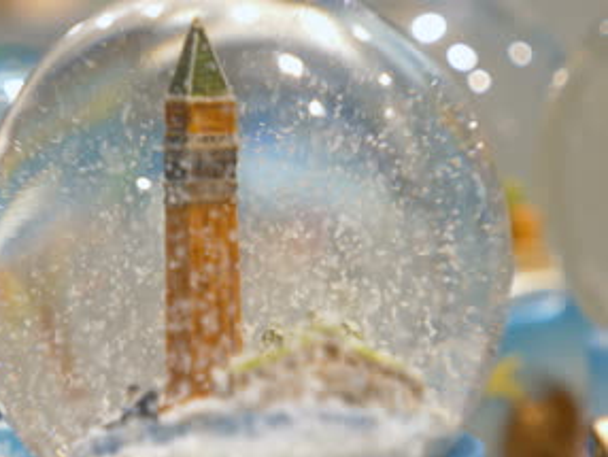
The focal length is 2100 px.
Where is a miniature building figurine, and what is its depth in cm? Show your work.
Position in the image: (203, 222)
Endpoints: (198, 22), (198, 396)
Span in pixels = 396 - 22 = 374 px
Real span ≈ 4.4 cm
Distance from the camera = focal length · real span / span in pixels = 2100 · 4.4 / 374 = 24.7 cm
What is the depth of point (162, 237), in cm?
24.9
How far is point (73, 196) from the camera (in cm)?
25.2
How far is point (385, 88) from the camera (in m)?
0.252
